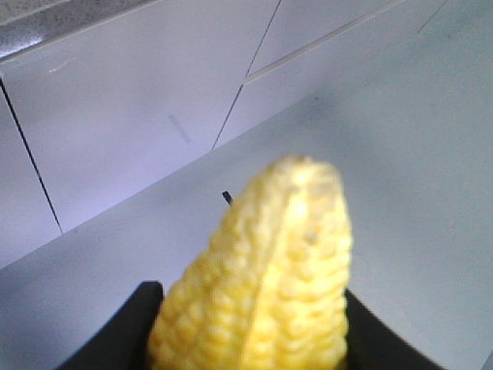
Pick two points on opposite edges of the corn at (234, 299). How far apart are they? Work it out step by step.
Actual size ≈ 3.5 cm
Edge pixels: (167, 296), (344, 306)
Size in the image = √((344 - 167)² + (306 - 296)²) = 177 px
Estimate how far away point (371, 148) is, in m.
1.49
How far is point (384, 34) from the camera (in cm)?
126.0
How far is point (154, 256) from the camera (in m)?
1.23
